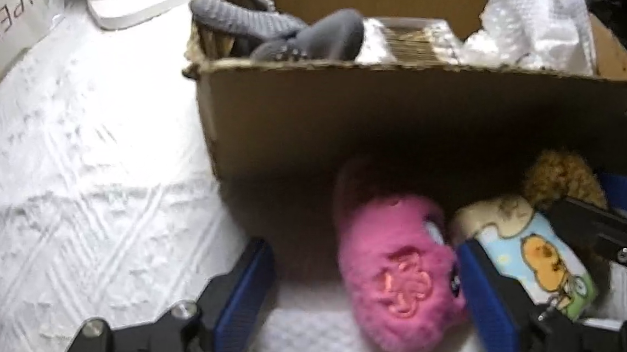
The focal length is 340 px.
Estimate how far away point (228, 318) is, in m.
0.075
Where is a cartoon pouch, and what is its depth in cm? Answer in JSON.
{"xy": [518, 238], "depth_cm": 11.8}
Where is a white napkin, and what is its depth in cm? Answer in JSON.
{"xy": [533, 27], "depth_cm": 19.8}
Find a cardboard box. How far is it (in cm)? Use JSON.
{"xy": [270, 119], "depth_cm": 10.6}
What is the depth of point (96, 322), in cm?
6.1
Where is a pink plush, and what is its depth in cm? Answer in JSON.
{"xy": [396, 270], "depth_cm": 9.6}
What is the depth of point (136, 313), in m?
0.095
